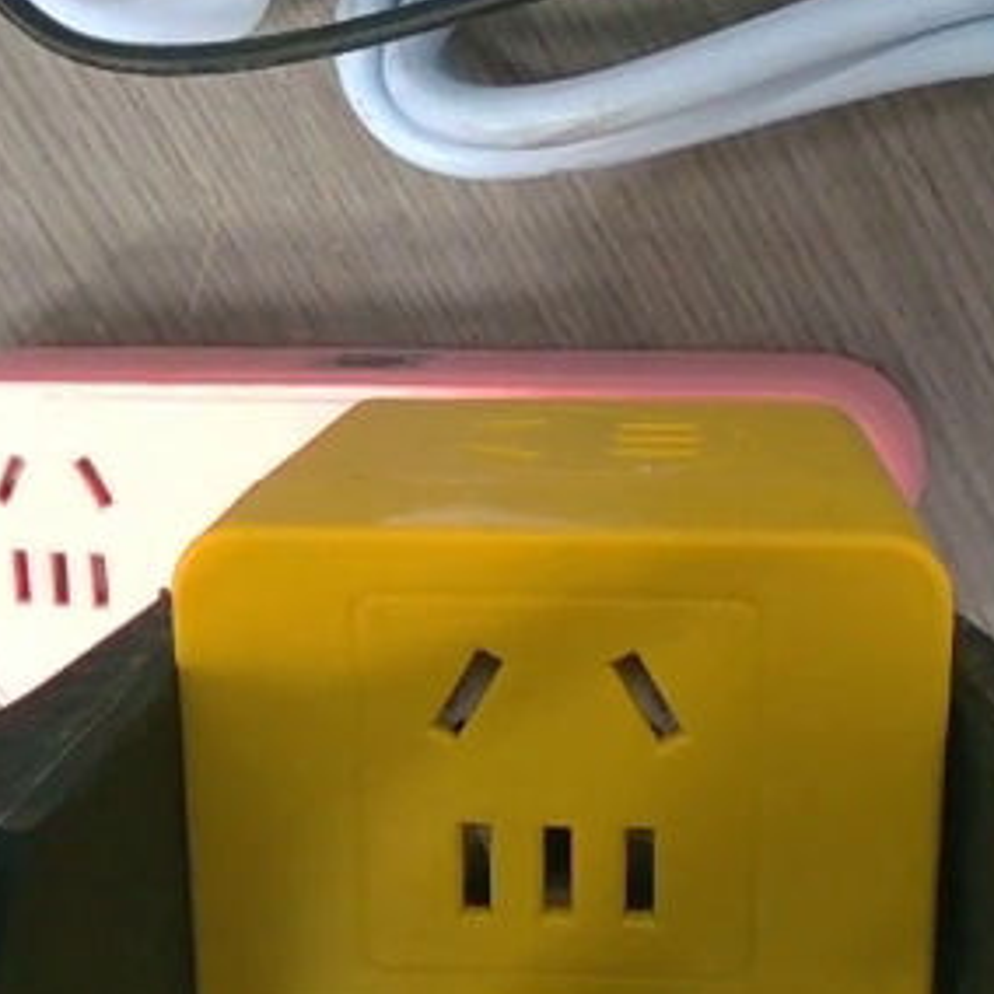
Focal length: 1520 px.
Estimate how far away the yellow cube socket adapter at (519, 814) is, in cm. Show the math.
Real size ≈ 5.7 cm
Edge pixels: (188, 811), (937, 818)
Apparent size = sqrt((937 - 188)^2 + (818 - 811)^2) = 749 px
Distance = focal length * real size / apparent size = 1520 * 5.7 / 749 = 11.6 cm
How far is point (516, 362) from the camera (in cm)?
20.4
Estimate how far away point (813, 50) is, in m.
0.167
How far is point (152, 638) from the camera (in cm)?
12.5
